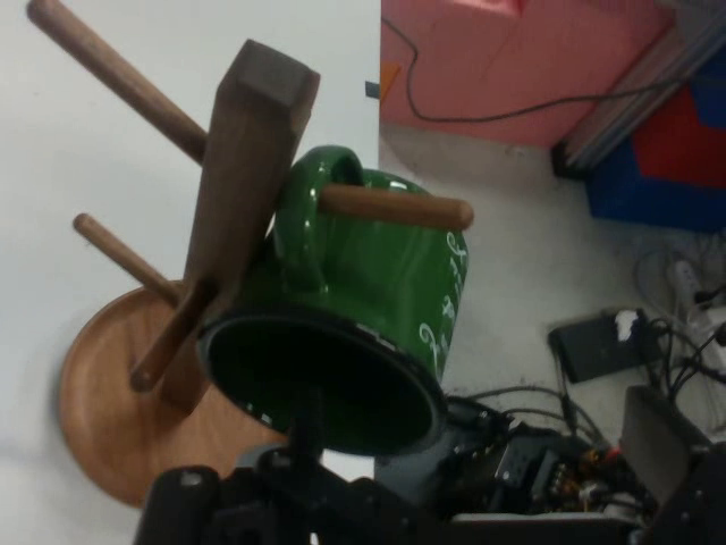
Compute the depth of the spot at pixel column 281, row 217 in camera coordinates.
Around 212 mm.

What depth does the camera see the spot at pixel column 57, row 383 at?
426 mm or so.

what depth is the spot at pixel column 559, row 69 at
I'd say 1263 mm.

Not the pixel distance, the real one: how far is the spot at pixel column 664, row 160 from the spot at pixel column 281, row 217?
About 1236 mm apart.

